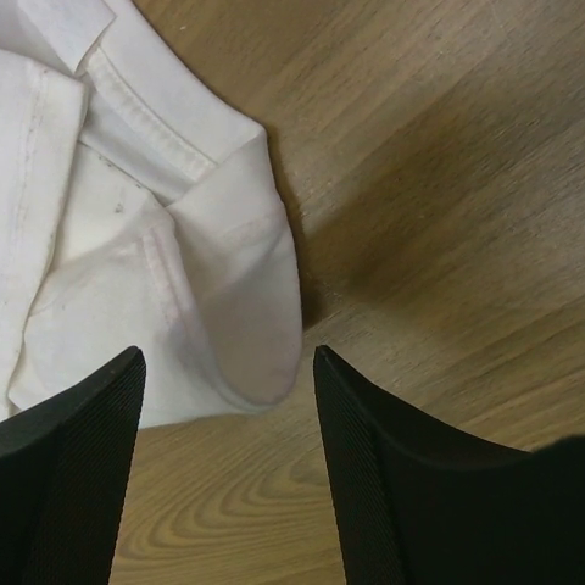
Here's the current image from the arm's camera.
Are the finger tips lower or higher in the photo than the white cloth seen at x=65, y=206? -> Lower.
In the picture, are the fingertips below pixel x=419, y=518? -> No.
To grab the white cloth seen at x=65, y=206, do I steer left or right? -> Left.
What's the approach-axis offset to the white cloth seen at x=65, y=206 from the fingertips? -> 0.077 m.
